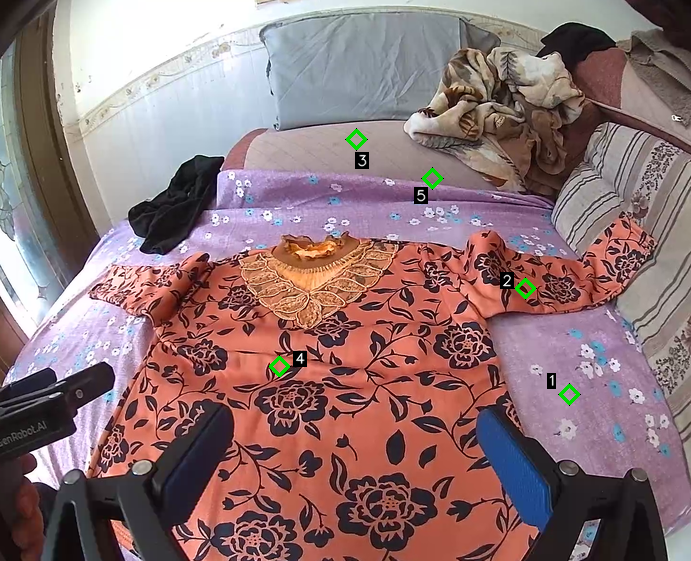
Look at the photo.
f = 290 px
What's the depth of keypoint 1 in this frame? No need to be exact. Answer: 24cm
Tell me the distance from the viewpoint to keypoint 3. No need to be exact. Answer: 66cm
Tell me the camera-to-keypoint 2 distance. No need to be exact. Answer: 39cm
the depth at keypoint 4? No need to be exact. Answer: 31cm
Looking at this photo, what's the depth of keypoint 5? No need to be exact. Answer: 62cm
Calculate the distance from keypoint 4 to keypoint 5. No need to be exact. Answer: 52cm
